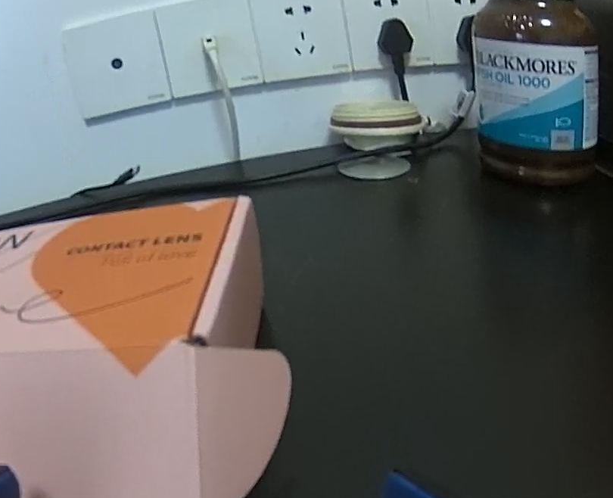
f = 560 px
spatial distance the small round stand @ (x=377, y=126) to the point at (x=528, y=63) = 0.151 metres
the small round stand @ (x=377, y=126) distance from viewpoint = 0.470 metres
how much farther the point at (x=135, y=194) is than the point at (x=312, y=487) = 0.281 metres
